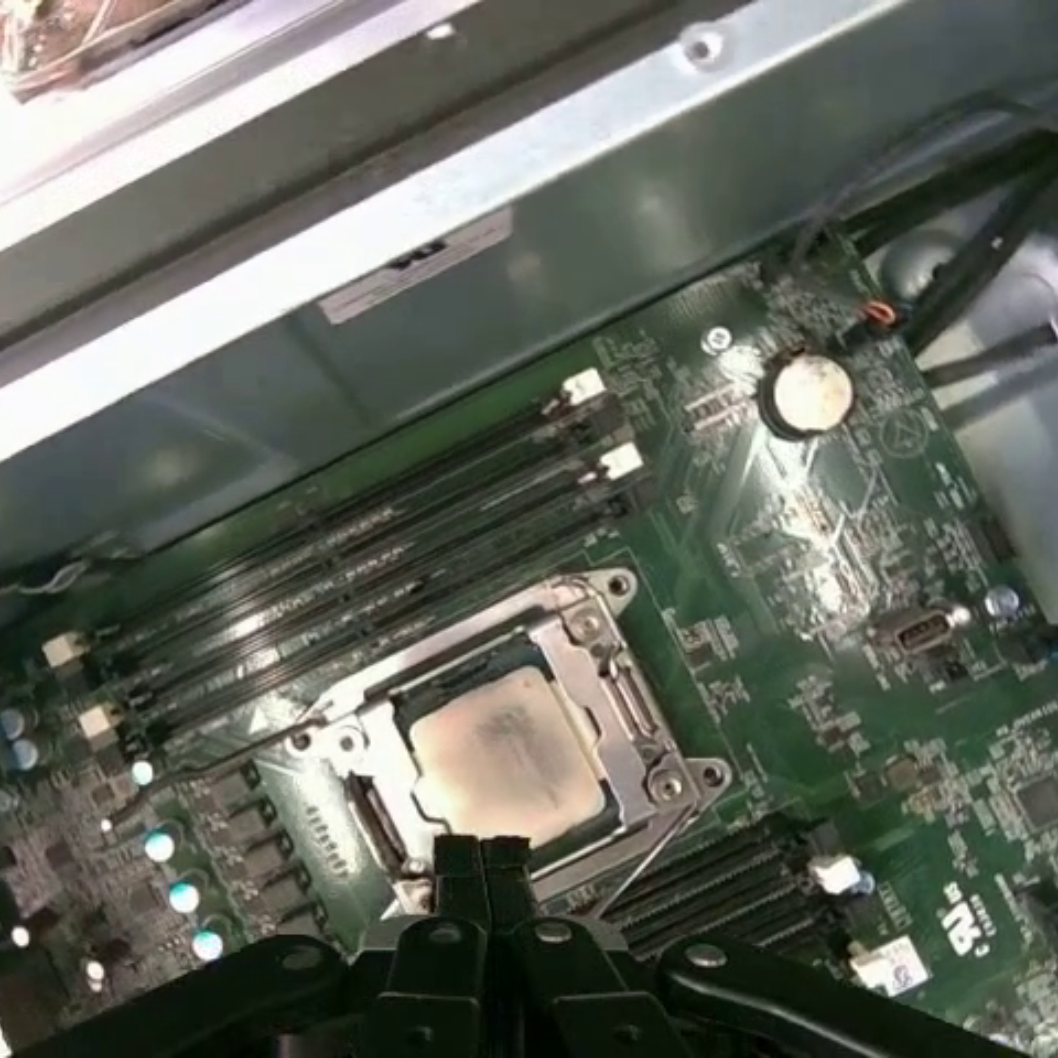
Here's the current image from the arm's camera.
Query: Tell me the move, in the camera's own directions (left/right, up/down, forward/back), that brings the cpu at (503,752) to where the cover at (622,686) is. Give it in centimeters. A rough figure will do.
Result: right: 3 cm, then up: 2 cm, then forward: 0 cm
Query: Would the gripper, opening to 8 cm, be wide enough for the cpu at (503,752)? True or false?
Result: true
